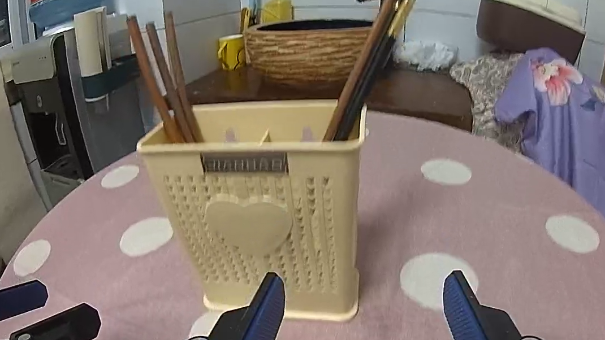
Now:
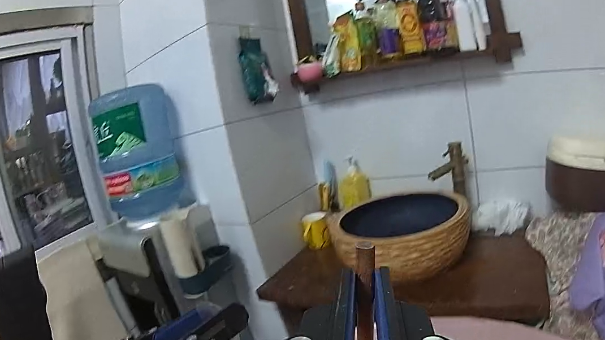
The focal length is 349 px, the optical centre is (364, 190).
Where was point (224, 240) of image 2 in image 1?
[136, 49]
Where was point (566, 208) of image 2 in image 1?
[496, 49]
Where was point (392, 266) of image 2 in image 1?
[303, 61]
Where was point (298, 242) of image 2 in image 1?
[212, 61]
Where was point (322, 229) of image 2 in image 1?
[238, 49]
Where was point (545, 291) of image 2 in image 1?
[468, 110]
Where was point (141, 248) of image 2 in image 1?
[51, 46]
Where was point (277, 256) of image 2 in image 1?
[188, 69]
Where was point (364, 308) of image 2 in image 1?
moved
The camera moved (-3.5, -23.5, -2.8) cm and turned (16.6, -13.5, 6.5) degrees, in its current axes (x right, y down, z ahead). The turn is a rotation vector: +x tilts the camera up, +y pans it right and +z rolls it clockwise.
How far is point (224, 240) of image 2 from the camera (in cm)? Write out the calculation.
In image 1: (136, 49)
Lens distortion: too large to triangulate
Estimated depth: about 103.3 cm
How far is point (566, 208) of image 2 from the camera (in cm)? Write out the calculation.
In image 1: (496, 49)
Lens distortion: too large to triangulate
Estimated depth: about 83.0 cm
